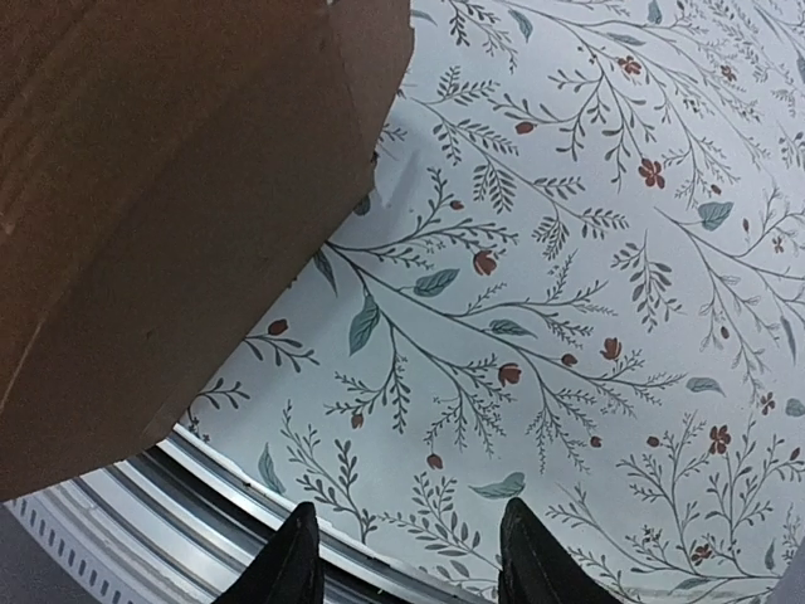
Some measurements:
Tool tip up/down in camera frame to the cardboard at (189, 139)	up
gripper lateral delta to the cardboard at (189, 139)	left 4.5 cm
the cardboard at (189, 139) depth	7.6 cm
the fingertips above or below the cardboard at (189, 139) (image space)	below
